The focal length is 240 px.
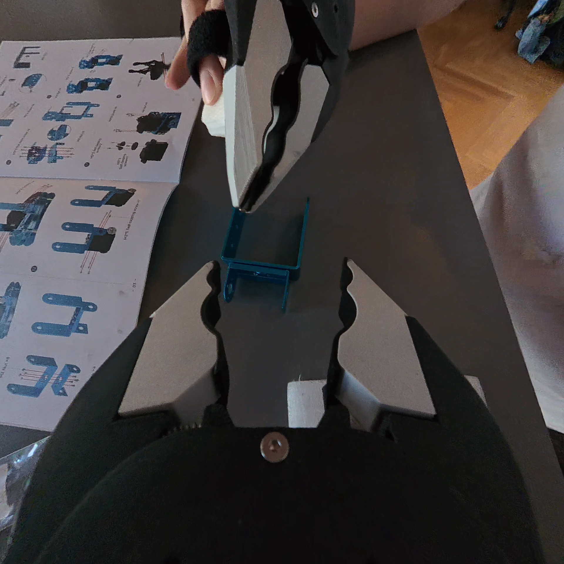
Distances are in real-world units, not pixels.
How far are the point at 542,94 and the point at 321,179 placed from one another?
249.8 cm

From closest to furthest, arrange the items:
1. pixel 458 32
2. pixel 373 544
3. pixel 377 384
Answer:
pixel 373 544, pixel 377 384, pixel 458 32

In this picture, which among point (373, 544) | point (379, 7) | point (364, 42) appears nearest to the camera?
point (373, 544)

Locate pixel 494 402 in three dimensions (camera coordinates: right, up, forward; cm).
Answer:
(13.4, -7.6, 14.9)

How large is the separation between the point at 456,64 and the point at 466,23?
0.499 metres

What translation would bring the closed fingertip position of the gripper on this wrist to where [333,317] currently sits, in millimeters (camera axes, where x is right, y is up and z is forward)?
(38, -41, 20)

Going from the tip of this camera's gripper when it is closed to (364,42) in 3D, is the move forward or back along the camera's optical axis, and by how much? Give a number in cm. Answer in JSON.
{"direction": "forward", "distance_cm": 9.5}

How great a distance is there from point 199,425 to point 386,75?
13.16 inches

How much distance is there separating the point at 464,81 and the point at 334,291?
242.2cm

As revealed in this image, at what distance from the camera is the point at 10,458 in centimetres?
15.7

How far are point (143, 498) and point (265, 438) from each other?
0.079 ft

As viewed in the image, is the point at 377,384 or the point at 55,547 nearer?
the point at 55,547

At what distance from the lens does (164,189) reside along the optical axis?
0.693ft

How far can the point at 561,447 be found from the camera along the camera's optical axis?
438mm

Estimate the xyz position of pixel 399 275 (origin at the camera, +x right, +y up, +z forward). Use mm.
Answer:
(89, 5, 179)

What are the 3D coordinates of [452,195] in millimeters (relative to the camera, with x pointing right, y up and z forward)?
(142, 72, 197)

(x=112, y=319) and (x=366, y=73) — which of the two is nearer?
(x=112, y=319)

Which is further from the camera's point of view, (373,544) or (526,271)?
(526,271)

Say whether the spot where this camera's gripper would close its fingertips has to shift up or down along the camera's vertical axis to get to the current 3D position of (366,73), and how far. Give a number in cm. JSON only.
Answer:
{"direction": "up", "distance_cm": 20.2}

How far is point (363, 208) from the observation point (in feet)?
0.652

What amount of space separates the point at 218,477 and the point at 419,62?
0.366m

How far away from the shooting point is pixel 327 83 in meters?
0.154

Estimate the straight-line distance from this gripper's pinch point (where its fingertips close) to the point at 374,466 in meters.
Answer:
0.119

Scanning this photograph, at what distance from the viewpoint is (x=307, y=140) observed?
153mm

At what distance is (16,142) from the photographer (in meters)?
0.246

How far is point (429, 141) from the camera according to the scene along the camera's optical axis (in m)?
0.214

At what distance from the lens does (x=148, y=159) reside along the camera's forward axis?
22.8 cm
